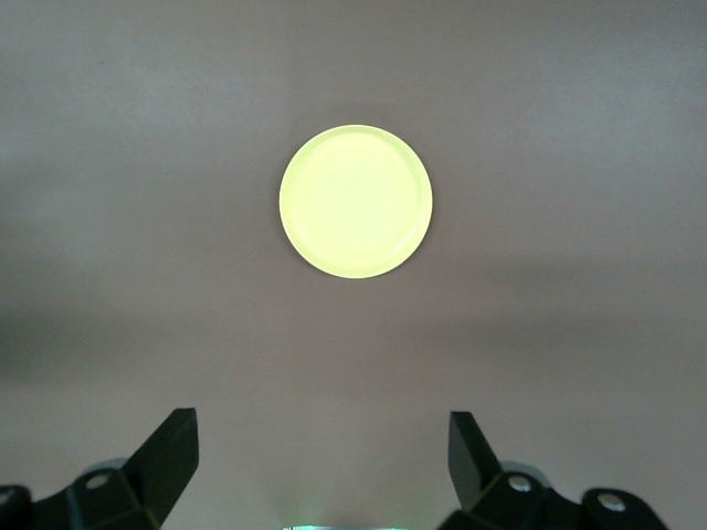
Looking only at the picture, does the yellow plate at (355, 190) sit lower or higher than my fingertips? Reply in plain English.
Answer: The yellow plate at (355, 190) is higher in the picture.
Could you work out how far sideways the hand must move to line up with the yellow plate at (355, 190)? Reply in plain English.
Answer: 0.013 meters to the right to line up with the yellow plate at (355, 190).
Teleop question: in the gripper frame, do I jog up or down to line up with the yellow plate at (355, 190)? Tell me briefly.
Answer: Shift up.
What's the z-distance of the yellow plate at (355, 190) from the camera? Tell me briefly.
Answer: It's 0.527 meters away.
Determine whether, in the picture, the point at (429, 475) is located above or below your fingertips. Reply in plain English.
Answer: The point at (429, 475) appears below the fingertips in the picture.
